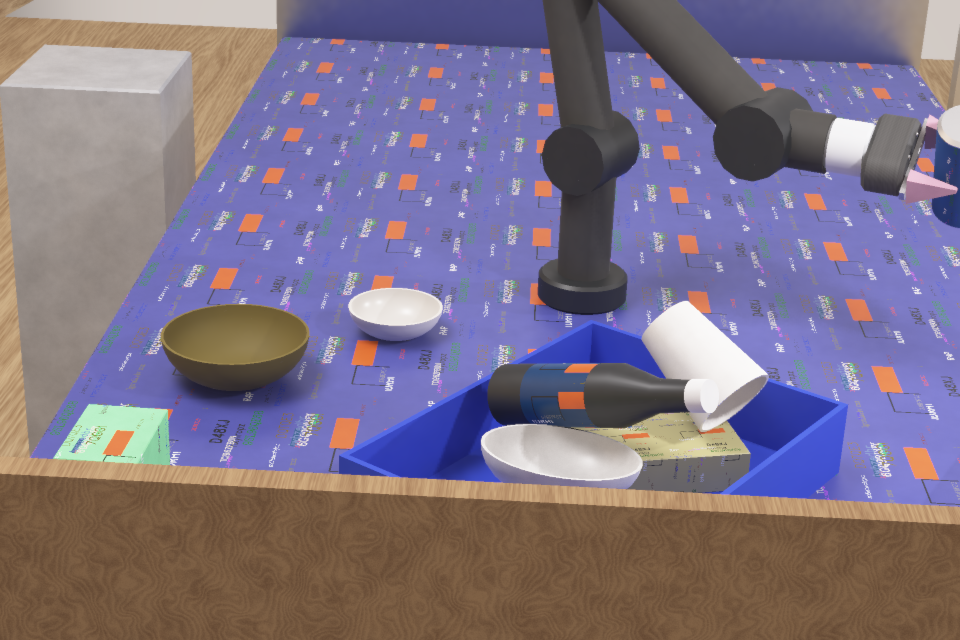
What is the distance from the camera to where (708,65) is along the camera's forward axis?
70.87 inches

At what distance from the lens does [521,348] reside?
6.253 feet

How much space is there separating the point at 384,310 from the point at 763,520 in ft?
3.469

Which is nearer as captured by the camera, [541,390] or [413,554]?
[413,554]

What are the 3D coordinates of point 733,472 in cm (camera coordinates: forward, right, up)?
(161.0, 24.1, -14.5)

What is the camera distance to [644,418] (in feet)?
5.012

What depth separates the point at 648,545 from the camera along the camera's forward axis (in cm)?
95.7

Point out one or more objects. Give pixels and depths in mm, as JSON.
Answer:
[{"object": "bowl", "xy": [235, 344], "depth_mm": 1858}]

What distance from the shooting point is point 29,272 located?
2704 millimetres

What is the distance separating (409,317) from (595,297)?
8.67 inches

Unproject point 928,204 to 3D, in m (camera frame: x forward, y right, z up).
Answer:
(2.399, 0.636, 0.164)

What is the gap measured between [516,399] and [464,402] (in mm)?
66

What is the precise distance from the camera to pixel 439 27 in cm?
310.2

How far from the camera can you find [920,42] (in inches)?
121.01

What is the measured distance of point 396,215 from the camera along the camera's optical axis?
228.3 centimetres

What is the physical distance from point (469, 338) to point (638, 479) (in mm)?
392

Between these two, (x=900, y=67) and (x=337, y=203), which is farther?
(x=900, y=67)

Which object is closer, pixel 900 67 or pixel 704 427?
pixel 704 427
